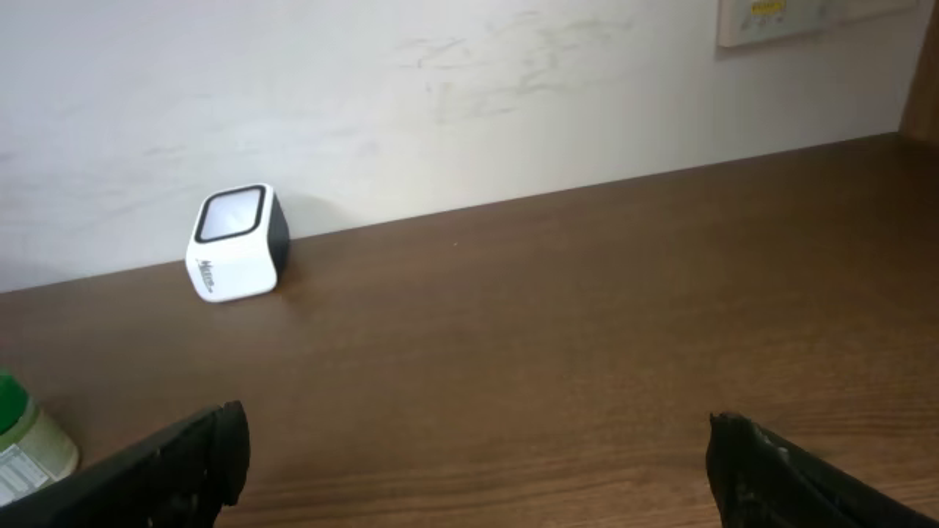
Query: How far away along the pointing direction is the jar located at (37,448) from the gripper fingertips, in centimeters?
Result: 16 cm
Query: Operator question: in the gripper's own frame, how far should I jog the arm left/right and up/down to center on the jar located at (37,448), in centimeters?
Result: left 28 cm, down 17 cm
